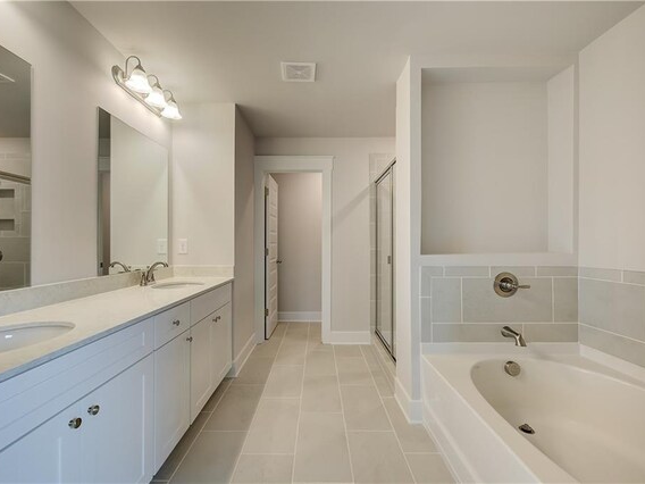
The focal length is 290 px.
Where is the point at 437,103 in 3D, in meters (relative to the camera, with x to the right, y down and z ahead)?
(0.79, -0.96, 2.05)

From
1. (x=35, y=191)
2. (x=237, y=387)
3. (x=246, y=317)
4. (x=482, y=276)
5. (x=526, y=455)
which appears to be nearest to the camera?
(x=526, y=455)

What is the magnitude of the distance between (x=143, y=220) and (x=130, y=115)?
2.35ft

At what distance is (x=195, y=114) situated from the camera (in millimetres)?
2417

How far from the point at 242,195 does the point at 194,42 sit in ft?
4.15

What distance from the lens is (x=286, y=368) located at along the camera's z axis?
2556mm

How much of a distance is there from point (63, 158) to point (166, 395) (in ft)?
4.08

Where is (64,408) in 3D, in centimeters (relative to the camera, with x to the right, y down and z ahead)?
(-74, 47, 80)

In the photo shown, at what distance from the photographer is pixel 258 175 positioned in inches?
126

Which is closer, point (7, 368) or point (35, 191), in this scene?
point (7, 368)

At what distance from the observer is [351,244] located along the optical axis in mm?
3278

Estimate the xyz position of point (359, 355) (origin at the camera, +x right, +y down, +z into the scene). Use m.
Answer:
(0.36, 1.13, 2.93)

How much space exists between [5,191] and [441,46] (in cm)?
227

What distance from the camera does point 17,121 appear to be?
1153 mm

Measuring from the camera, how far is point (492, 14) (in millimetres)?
1515

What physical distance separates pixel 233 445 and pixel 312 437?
0.44m

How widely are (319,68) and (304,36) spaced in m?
0.32

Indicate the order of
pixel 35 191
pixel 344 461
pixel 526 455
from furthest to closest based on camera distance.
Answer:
pixel 344 461, pixel 35 191, pixel 526 455

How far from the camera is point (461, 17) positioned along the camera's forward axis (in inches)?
60.2

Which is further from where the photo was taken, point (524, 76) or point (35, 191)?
point (524, 76)

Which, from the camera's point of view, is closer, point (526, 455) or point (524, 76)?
point (526, 455)

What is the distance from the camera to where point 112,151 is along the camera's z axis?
1.74m

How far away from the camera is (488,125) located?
205 centimetres
